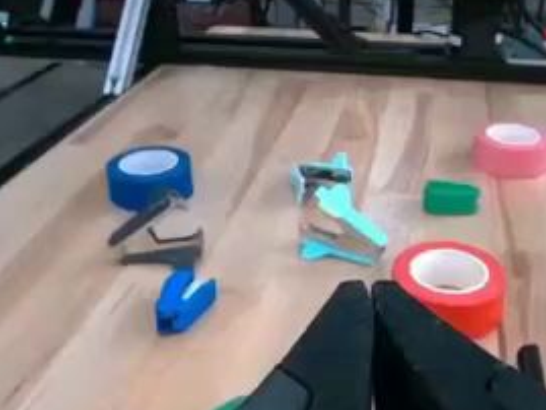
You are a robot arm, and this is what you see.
the surface at [317, 386] or the surface at [421, 74] nearer camera - the surface at [317, 386]
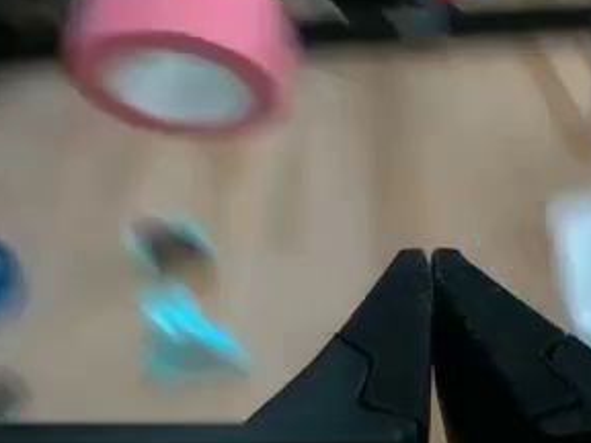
the surface at [434, 282] or the surface at [419, 54] nearer camera - the surface at [434, 282]
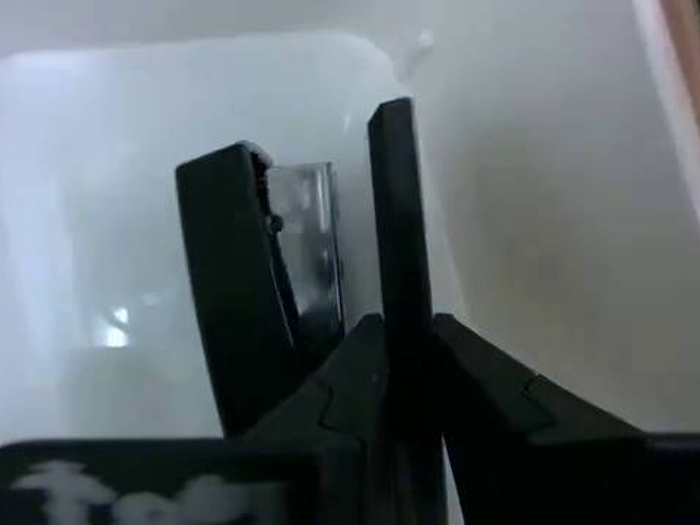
the surface at [253, 130] or the surface at [235, 363] nearer camera - the surface at [235, 363]
